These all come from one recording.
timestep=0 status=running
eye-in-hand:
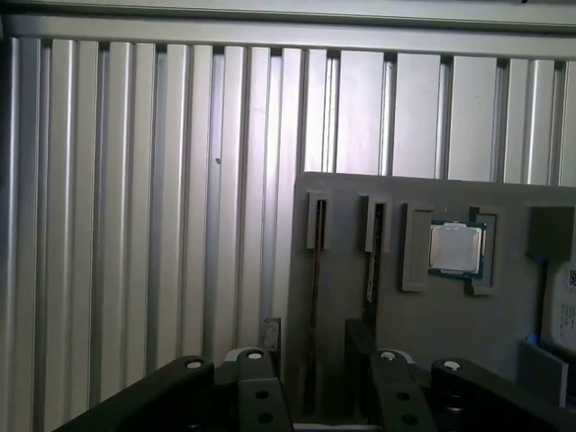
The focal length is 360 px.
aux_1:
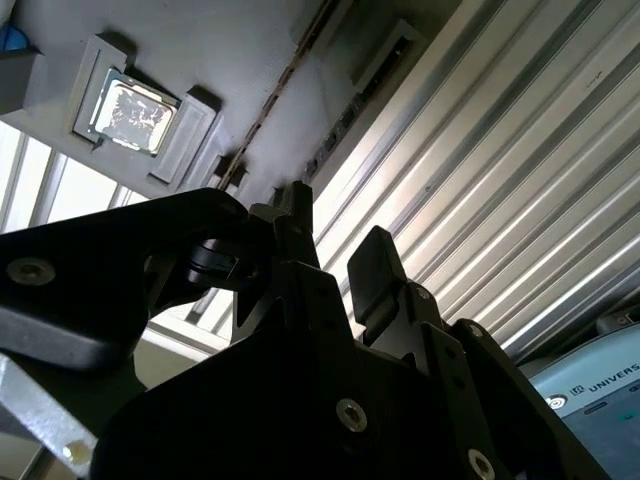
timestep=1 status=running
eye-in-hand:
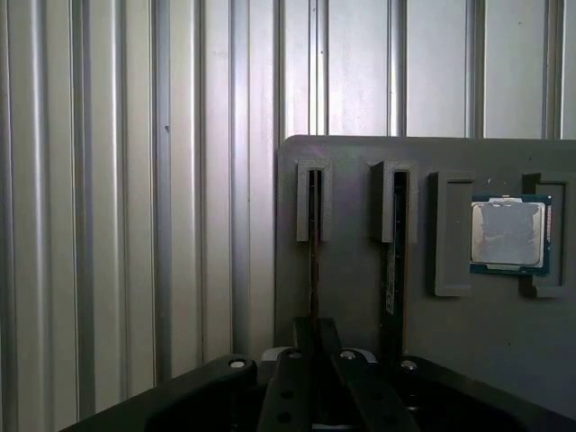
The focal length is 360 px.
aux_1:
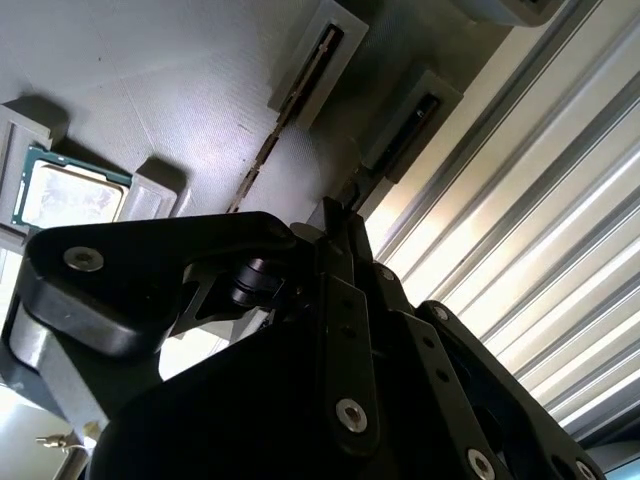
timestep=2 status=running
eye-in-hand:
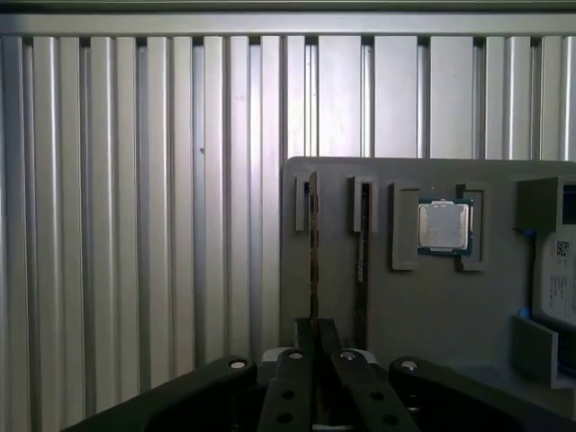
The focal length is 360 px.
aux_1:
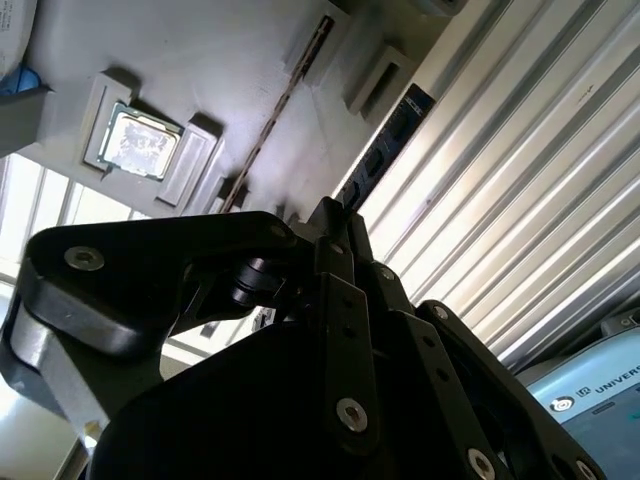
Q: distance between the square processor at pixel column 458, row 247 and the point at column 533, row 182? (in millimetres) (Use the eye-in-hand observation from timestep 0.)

76 millimeters

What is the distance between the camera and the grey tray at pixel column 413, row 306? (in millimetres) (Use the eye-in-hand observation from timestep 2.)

243 millimeters

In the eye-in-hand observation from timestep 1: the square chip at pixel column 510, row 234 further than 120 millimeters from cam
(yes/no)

yes

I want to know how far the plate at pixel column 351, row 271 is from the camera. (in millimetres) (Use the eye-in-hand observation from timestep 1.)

171 millimeters

